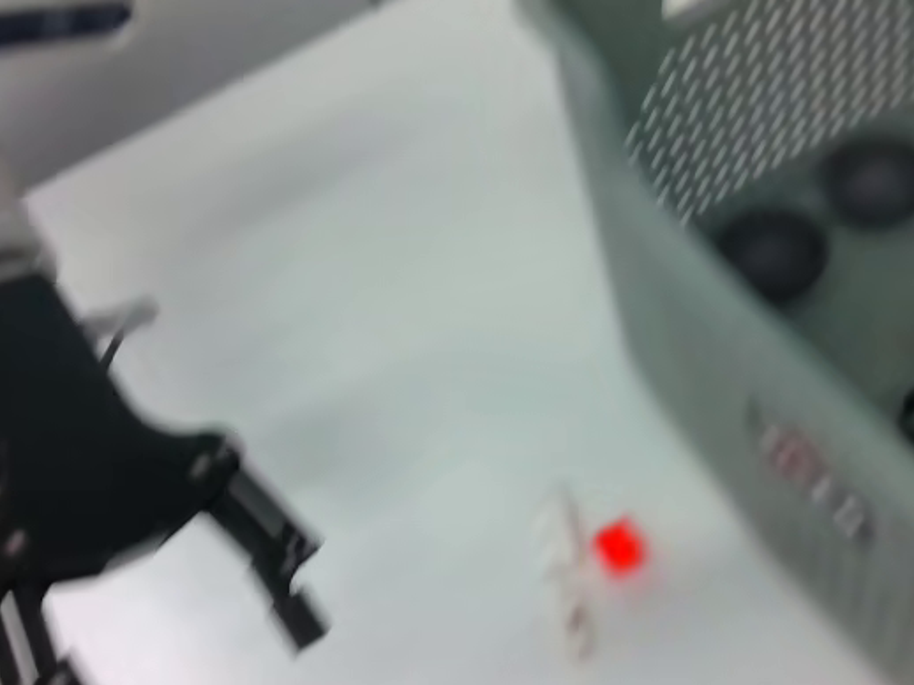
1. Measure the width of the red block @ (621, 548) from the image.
My estimate is 2.0 cm.
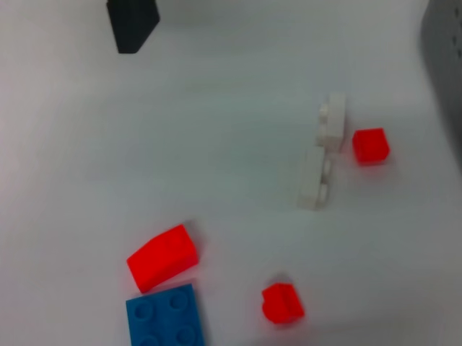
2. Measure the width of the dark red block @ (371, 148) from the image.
My estimate is 1.7 cm.
